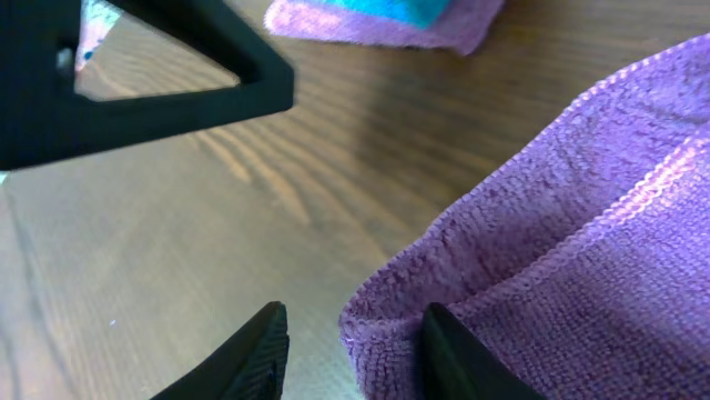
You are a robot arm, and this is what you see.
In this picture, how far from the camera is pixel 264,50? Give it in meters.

0.106m.

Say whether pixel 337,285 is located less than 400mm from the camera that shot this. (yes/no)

Yes.

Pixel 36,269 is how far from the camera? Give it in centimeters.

34.2cm.

